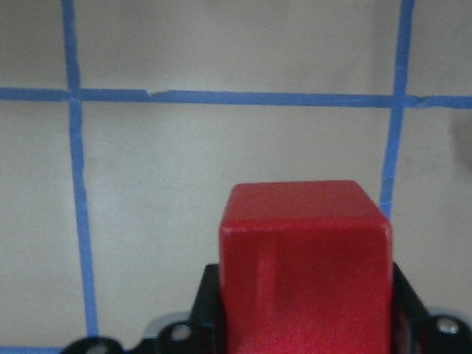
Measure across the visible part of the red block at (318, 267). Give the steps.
True size: about 4.9 cm
Opposite edges: (220, 267), (391, 267)
Apparent size = 391 - 220 = 171 px
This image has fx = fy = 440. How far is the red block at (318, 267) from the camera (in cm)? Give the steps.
Distance = focal length * true size / apparent size = 440 * 4.9 / 171 = 12.6 cm
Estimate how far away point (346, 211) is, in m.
0.131
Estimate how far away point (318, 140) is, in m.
0.338
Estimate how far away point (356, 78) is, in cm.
32.5
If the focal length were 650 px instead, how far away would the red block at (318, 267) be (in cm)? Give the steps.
Distance = focal length * true size / apparent size = 650 * 4.9 / 171 = 18.6 cm
